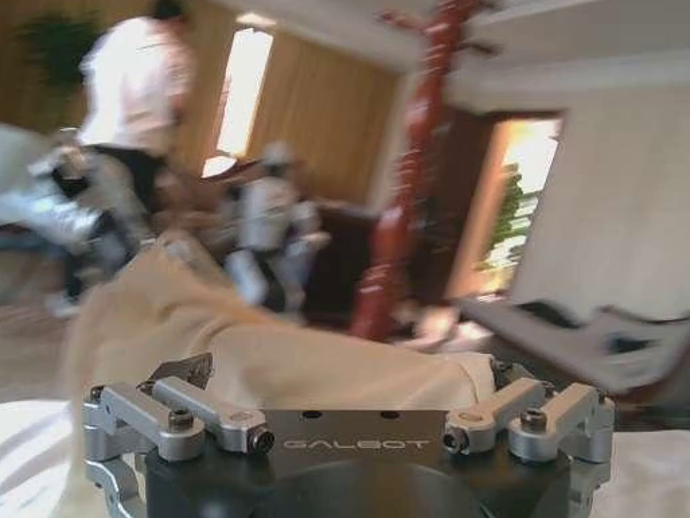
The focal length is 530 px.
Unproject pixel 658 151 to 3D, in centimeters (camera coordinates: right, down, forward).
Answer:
(221.2, -76.4, 381.4)

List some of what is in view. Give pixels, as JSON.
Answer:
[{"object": "clothes", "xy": [252, 346]}]

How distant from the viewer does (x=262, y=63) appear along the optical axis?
16.491 feet

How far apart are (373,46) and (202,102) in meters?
1.658

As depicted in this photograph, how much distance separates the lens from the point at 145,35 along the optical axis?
7.775 ft

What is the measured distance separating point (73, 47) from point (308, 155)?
7.738ft

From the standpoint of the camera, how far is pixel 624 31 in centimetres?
357.8

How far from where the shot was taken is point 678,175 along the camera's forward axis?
3671 millimetres

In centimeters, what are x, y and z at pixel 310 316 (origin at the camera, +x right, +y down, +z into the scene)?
(-24.2, 39.4, 362.4)

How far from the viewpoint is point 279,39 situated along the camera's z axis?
16.502 ft

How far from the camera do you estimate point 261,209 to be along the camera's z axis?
2862 millimetres

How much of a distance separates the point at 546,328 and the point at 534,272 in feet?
2.872

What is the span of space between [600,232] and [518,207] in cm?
96.7

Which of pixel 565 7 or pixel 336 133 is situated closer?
pixel 565 7

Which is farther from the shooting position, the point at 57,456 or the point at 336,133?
the point at 336,133

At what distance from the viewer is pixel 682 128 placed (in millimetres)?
3684

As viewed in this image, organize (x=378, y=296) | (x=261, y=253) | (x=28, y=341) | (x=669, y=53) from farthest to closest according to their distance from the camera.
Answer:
(x=669, y=53)
(x=261, y=253)
(x=28, y=341)
(x=378, y=296)

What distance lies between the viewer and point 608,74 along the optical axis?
13.935 ft
